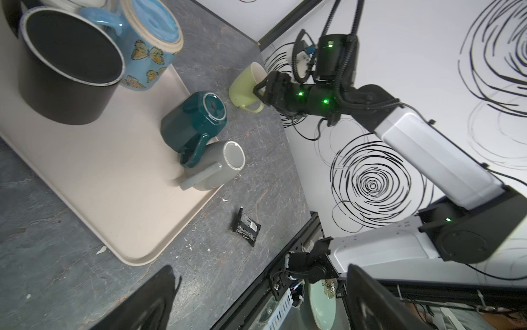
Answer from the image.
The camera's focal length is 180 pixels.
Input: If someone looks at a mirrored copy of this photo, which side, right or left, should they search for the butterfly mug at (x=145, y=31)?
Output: right
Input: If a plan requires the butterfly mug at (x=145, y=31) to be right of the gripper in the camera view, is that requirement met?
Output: no
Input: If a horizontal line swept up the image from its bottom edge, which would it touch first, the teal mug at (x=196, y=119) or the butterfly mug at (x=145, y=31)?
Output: the teal mug
